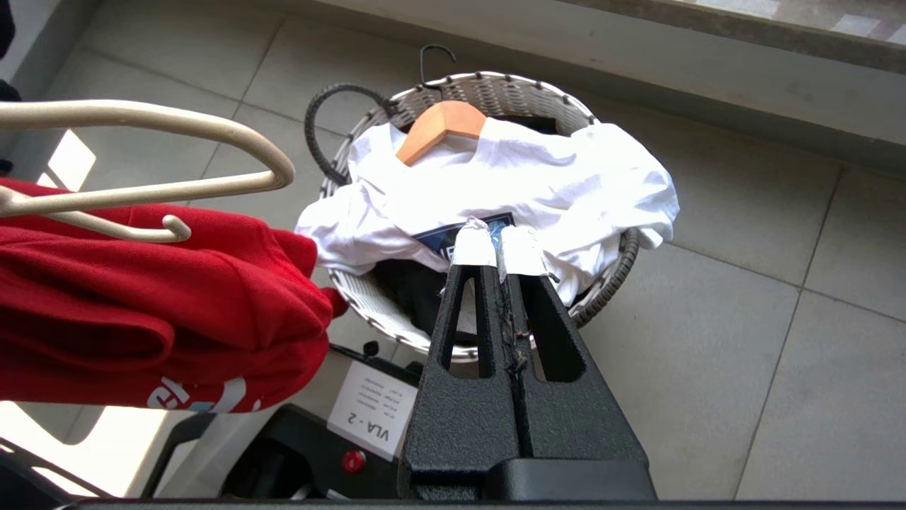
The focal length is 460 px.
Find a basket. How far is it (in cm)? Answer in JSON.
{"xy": [505, 94], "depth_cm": 57.9}
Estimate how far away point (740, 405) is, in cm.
71.4
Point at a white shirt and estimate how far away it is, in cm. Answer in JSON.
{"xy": [580, 186], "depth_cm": 48.4}
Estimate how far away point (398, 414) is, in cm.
58.4
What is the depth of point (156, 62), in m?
1.193
